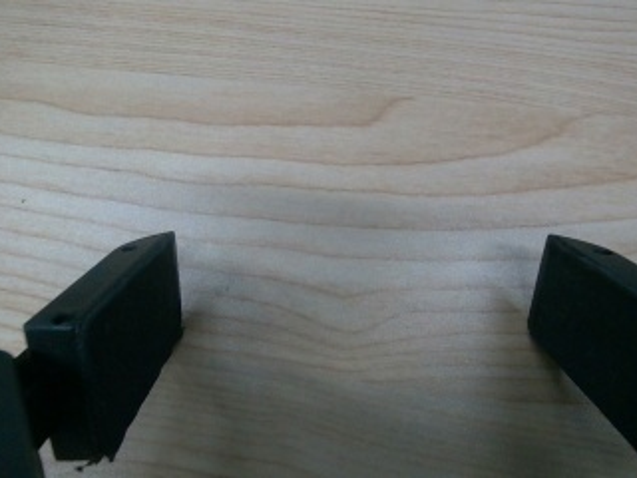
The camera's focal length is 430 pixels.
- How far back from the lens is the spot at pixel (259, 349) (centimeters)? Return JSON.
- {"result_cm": 9.9}
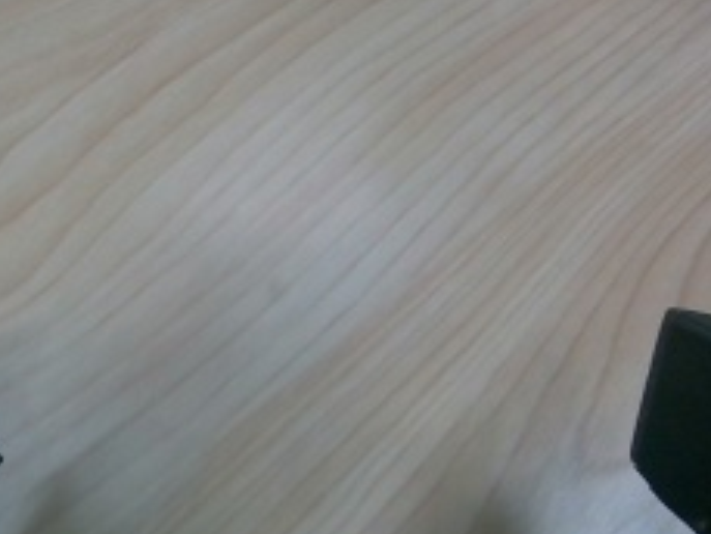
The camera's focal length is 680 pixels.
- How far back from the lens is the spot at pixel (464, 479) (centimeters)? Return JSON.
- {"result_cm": 11.7}
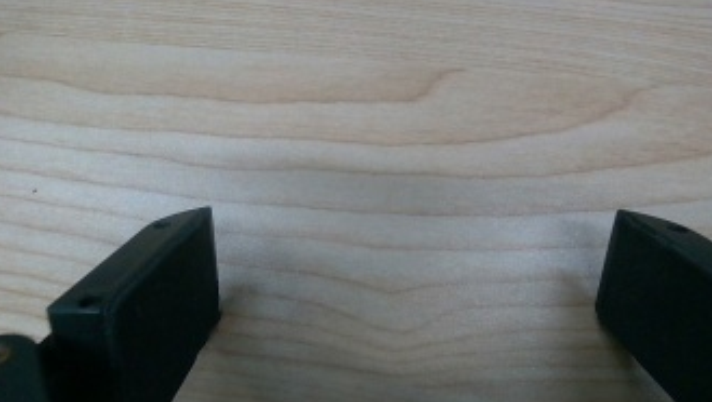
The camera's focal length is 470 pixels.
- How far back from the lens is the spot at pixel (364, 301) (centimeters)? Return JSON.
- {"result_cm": 10.2}
